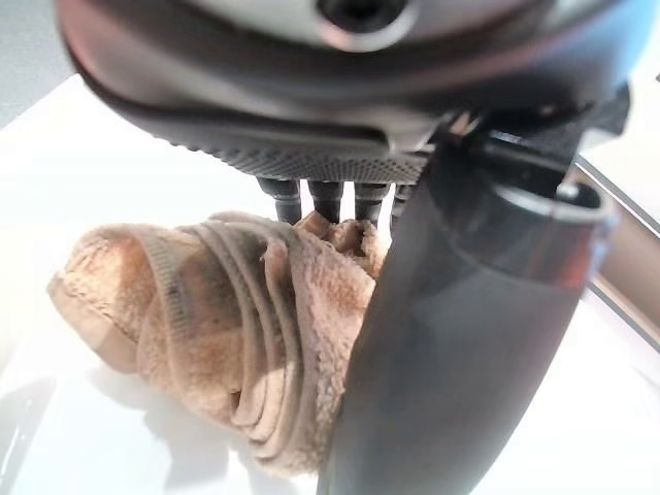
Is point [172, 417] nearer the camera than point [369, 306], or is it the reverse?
point [369, 306]
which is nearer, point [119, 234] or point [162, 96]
point [162, 96]
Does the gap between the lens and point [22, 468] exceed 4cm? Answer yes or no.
Yes
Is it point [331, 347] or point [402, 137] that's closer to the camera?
point [402, 137]
